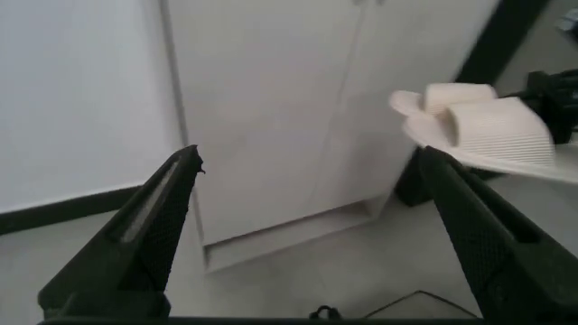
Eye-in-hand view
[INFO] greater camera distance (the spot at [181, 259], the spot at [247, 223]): The spot at [181, 259]
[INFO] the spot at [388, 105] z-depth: 51.9 centimetres
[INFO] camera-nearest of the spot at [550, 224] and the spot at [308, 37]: The spot at [308, 37]
